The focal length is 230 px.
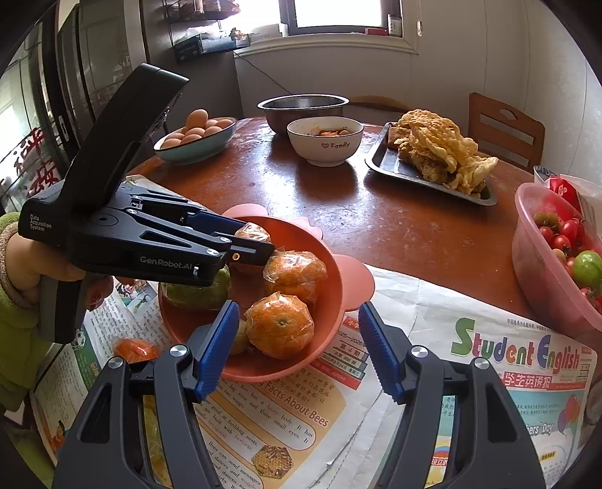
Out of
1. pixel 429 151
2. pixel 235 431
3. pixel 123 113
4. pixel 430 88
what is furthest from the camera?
pixel 430 88

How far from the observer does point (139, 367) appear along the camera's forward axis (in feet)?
0.214

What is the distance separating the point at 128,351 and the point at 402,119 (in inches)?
17.17

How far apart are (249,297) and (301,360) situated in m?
0.077

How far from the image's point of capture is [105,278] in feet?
0.368

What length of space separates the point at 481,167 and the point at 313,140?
244 millimetres

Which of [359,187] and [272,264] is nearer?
[272,264]

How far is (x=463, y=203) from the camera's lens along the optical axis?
0.253 metres

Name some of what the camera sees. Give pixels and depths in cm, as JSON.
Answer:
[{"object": "wrapped orange", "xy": [280, 325], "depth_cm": 12.3}, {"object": "orange-pink bowl", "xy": [331, 301], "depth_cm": 15.5}]

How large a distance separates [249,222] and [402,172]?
0.245 metres

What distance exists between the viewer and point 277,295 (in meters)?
0.137

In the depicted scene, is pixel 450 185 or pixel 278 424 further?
pixel 450 185

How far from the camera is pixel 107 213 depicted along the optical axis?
0.293 feet

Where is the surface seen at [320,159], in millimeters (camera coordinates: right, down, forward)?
(32, -126, 310)

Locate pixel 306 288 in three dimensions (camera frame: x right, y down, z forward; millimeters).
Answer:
(6, 27, 151)

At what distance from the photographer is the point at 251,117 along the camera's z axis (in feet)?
3.665

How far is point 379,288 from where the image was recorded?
0.177m

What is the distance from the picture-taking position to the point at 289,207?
0.266 m
